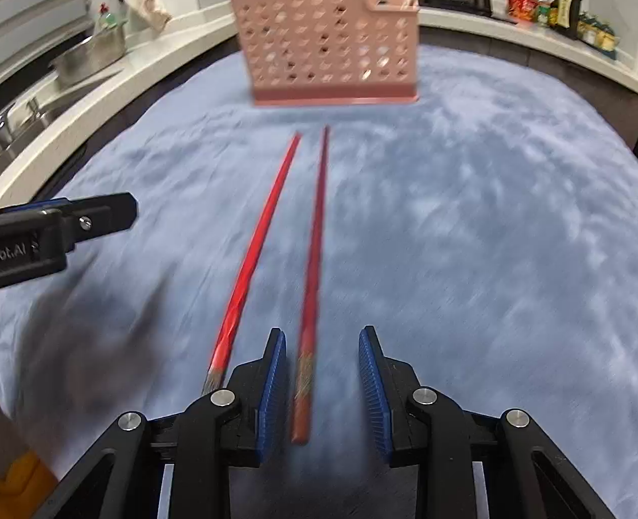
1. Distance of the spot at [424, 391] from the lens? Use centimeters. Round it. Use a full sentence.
The depth of the spot at [424, 391] is 8 cm.
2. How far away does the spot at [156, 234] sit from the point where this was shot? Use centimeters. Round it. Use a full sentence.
Measured from the camera, the spot at [156, 234] is 20 cm away.
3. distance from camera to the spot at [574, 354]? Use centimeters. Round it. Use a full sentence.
From the lens, the spot at [574, 354] is about 11 cm away.
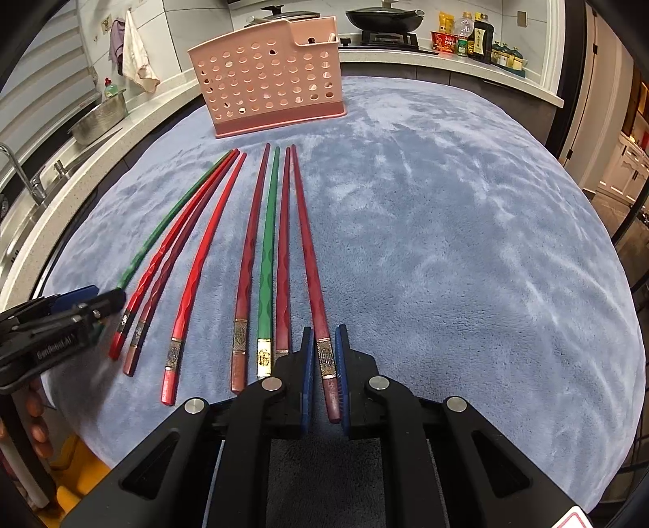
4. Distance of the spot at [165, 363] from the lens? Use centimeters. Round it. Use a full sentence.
The depth of the spot at [165, 363] is 12 cm.
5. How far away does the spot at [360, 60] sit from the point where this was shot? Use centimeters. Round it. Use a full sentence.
Measured from the camera, the spot at [360, 60] is 57 cm away.
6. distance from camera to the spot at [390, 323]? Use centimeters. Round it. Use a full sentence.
From the lens, the spot at [390, 323] is about 12 cm away.
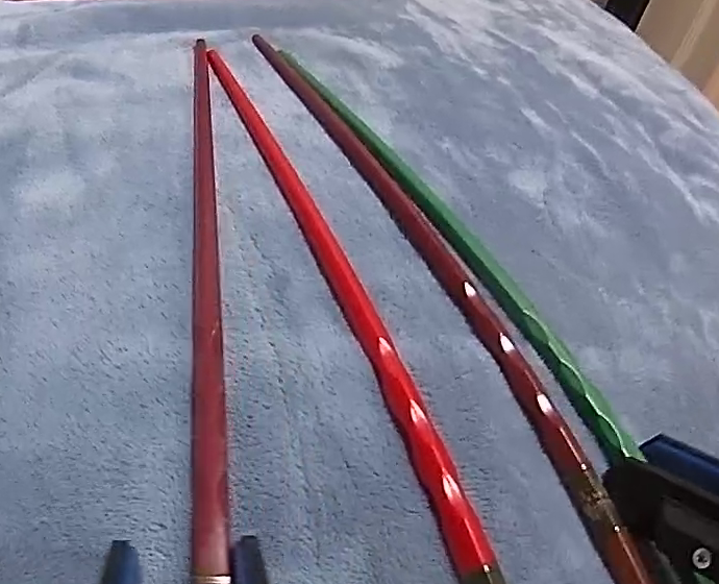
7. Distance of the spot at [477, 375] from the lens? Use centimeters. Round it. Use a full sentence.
The depth of the spot at [477, 375] is 17 cm.
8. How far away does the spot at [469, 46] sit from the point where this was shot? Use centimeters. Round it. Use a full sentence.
Measured from the camera, the spot at [469, 46] is 31 cm away.
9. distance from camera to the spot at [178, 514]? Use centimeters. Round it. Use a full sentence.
From the lens, the spot at [178, 514] is about 12 cm away.
